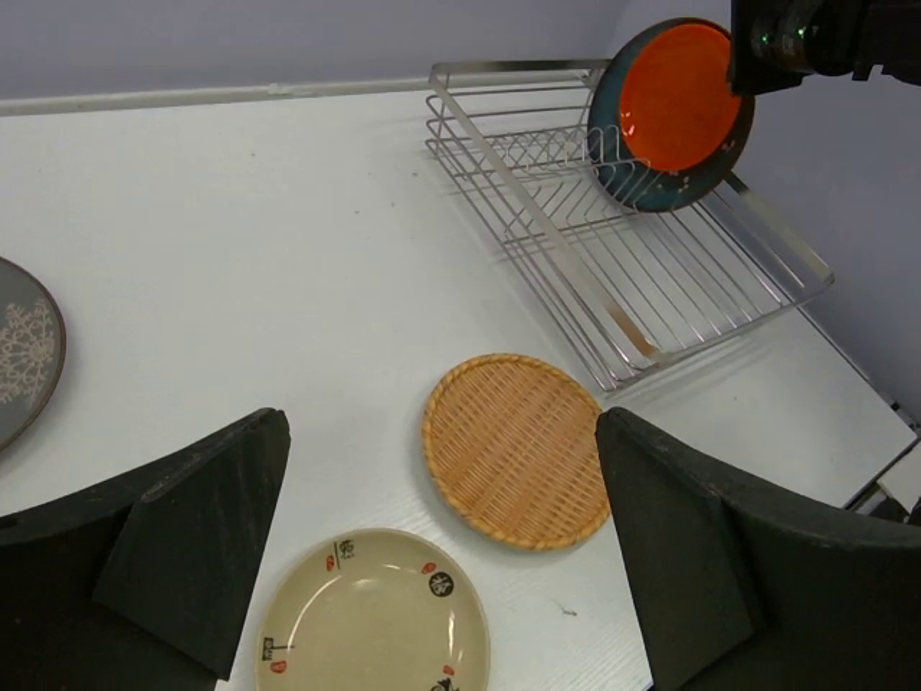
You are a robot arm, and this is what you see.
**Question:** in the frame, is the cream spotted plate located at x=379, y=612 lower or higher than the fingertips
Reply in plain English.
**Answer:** The cream spotted plate located at x=379, y=612 is lower in the frame.

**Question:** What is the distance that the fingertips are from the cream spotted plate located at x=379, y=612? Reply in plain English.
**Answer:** The fingertips are 287 millimeters from the cream spotted plate located at x=379, y=612.

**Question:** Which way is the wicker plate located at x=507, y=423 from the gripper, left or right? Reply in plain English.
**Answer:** The wicker plate located at x=507, y=423? right.

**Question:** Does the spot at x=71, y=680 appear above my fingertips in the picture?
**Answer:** No.

